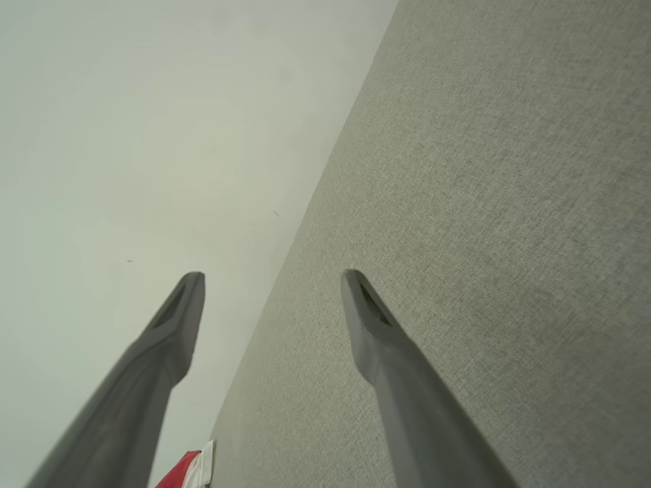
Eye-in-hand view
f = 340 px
**Question:** Range to the surface at x=512, y=391?
**Answer:** Around 6.0 inches.

**Question:** Give me the depth of the surface at x=342, y=52.
**Answer:** Around 21.7 inches.

**Question:** Okay, the surface at x=483, y=130 versus the surface at x=531, y=430: which one's closer to the camera?
**Answer:** The surface at x=531, y=430.

**Question:** Could you figure out which of the surface at x=587, y=424 and the surface at x=286, y=305 is farther away?
**Answer:** The surface at x=286, y=305.

**Question:** So how far away from us is the surface at x=353, y=133 in this picture?
**Answer:** Around 14.8 inches.

**Question:** What's the distance between the surface at x=587, y=424 and the surface at x=531, y=430?
**Answer:** Around 0.8 inches.

